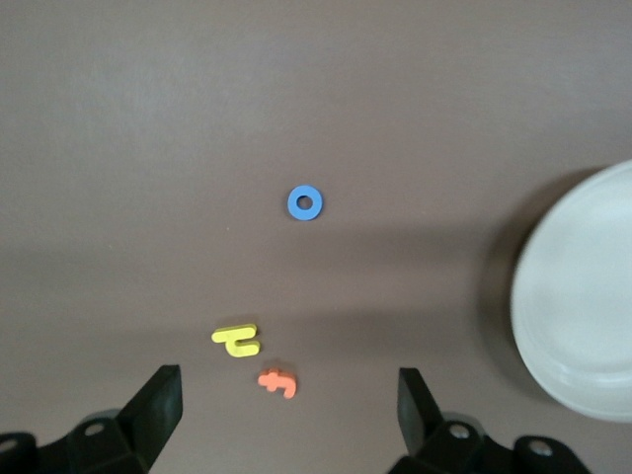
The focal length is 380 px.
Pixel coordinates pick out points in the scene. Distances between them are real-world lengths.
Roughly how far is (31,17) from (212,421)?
12.75 inches

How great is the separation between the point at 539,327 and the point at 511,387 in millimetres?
57

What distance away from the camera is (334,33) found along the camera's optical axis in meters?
0.261

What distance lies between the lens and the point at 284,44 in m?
0.262

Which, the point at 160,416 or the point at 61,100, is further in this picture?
the point at 61,100

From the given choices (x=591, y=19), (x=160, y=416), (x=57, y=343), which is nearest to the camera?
(x=160, y=416)

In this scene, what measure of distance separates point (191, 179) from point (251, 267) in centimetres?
7.8

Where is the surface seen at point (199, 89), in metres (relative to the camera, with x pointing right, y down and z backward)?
(-0.083, -0.105, -0.267)

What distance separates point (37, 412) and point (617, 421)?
463 mm

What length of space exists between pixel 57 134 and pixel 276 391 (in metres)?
0.253

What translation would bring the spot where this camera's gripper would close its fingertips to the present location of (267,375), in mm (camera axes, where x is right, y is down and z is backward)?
(-29, 48, -135)

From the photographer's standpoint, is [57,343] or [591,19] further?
[57,343]

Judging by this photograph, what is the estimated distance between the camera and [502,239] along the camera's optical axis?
288mm

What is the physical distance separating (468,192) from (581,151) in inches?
3.42

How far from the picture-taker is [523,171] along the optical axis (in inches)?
10.99

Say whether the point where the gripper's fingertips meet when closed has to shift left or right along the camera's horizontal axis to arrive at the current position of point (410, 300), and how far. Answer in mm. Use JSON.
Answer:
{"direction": "right", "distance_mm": 82}

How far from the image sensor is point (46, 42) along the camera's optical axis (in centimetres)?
26.0

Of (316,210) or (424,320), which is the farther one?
(424,320)

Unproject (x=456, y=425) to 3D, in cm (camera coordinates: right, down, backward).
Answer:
(3.9, 5.2, -10.7)

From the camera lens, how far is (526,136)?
0.275m

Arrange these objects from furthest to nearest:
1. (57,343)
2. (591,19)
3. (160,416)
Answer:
(57,343)
(591,19)
(160,416)

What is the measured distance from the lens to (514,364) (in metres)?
0.307

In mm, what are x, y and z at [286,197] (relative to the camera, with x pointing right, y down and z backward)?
(-23, -30, -281)

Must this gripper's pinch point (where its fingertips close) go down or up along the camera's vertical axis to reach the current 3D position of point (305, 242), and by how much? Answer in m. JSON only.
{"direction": "up", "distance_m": 0.057}

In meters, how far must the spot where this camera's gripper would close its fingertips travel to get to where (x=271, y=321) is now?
0.137

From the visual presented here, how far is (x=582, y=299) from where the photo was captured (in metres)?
0.295

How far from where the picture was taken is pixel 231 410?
31.1 cm
